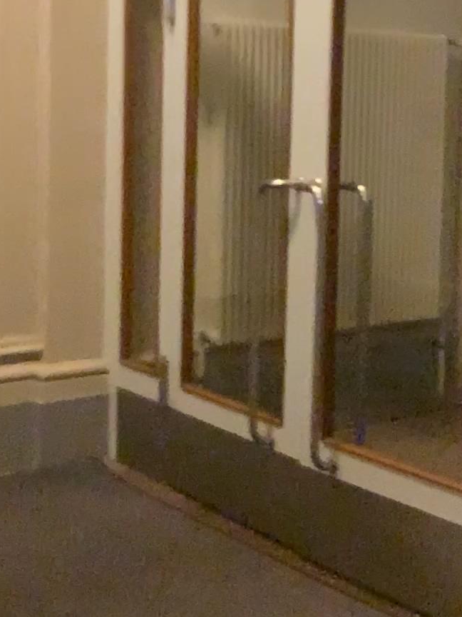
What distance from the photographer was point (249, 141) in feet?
13.8

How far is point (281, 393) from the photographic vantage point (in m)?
3.94

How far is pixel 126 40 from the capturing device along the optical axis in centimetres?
463

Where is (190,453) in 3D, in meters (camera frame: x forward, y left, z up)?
(4.45, 0.15, -0.55)

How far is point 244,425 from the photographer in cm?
417

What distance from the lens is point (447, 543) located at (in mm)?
3372

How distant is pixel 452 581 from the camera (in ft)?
11.1

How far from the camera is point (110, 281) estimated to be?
15.7 feet

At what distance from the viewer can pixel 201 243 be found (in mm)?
4416

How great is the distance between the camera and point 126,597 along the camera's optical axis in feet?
11.7

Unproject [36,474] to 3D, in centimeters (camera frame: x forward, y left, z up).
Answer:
(465, 78, -65)

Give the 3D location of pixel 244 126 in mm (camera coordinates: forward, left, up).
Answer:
(4204, -48, 673)
